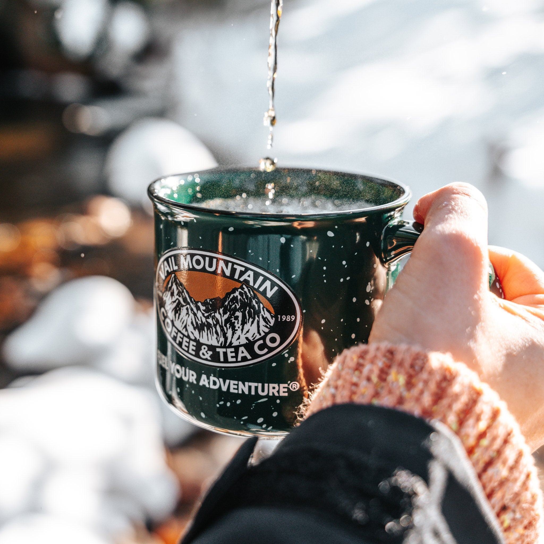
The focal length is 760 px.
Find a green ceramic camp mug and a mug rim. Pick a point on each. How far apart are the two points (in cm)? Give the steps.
Green ceramic camp mug: pixel (268, 285), depth: about 25.6 cm
Mug rim: pixel (284, 216), depth: about 25.1 cm
Difference in the image plane: about 2.3 cm
Depth difference = 25.6 - 25.1 = 0.5 cm
Total distance = sqrt(difference in the image plane^2 + depth difference^2) = sqrt(2.3^2 + 0.5^2) = 2.4 cm
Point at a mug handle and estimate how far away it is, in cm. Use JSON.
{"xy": [405, 242], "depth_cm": 27.0}
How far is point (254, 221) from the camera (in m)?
0.252
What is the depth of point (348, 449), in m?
0.210
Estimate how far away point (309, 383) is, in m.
0.269
